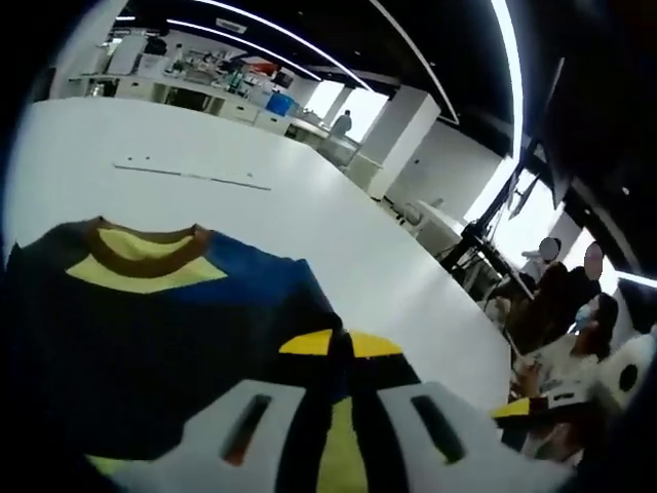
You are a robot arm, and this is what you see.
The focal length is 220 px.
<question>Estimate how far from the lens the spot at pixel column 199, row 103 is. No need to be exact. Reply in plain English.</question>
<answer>About 7 feet from the camera.</answer>
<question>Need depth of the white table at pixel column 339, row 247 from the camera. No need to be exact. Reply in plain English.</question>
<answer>Maybe 1 foot.</answer>
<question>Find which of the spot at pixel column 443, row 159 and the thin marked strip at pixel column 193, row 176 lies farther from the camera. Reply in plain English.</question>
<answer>Probably the spot at pixel column 443, row 159.</answer>
